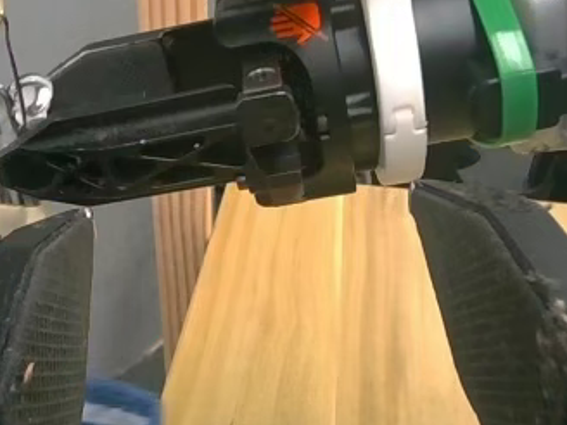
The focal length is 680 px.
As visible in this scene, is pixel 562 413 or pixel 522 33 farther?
pixel 522 33

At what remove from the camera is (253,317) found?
45.3 centimetres

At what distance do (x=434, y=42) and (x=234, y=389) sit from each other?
0.950 feet

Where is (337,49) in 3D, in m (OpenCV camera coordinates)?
(0.013, -0.039, 0.163)

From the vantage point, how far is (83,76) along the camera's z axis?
15.9 centimetres

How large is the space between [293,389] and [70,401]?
33.6 cm

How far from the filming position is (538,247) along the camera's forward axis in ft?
0.255

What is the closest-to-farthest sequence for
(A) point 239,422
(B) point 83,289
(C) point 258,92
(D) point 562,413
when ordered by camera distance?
(D) point 562,413, (B) point 83,289, (C) point 258,92, (A) point 239,422

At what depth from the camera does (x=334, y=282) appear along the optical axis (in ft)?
1.600

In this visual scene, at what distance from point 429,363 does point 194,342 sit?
0.145 meters

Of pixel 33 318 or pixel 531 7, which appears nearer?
pixel 33 318

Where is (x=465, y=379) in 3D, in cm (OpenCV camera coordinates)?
(2.4, 2.2, 9.6)

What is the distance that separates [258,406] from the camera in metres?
0.396

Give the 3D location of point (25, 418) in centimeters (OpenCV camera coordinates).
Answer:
(-2.6, 2.1, 6.7)

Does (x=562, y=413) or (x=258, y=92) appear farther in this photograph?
(x=258, y=92)

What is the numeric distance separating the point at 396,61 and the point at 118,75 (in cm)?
6.5

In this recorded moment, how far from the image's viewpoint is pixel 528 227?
0.270 ft

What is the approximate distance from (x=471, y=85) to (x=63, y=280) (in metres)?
0.114

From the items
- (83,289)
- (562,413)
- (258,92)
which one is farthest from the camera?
(258,92)

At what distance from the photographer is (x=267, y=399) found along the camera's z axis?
400 mm

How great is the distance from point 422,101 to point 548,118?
0.033m

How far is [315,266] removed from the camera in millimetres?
500

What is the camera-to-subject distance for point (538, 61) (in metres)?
0.166
